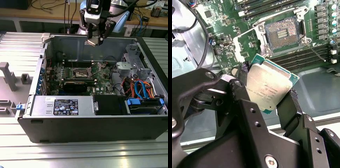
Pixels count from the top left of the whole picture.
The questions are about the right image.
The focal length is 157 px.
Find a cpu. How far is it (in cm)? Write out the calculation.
Pixel: (268, 85)
Opposite edges: (247, 74), (283, 96)
Size in pixels = √((283 − 247)² + (96 − 74)²) = 42 px
True size ≈ 4.2 cm
Depth = focal length × true size / size in pixels = 157 × 4.2 / 42 = 15.7 cm
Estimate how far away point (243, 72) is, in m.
0.14
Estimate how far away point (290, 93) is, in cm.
14.7
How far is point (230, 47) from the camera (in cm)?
31.6
